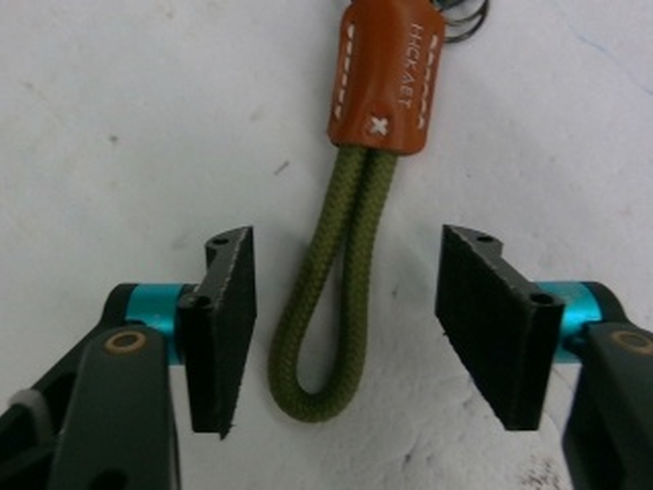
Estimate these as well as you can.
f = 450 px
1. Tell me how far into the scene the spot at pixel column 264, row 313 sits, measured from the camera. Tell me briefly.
Approximately 111 millimetres.
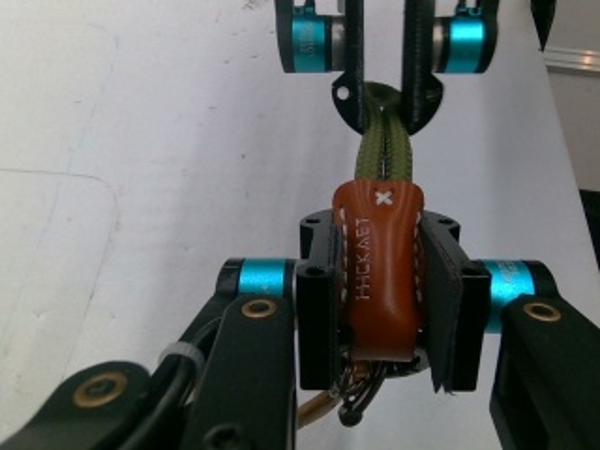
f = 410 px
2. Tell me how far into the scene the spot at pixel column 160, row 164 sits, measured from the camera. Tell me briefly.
Approximately 248 millimetres.
